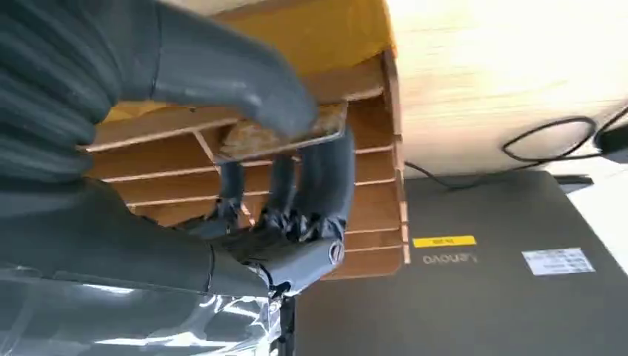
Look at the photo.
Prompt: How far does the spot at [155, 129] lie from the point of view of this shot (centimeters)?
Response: 17.3

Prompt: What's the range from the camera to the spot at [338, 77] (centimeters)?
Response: 16.0

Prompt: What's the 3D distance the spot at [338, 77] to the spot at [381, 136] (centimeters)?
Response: 3.9

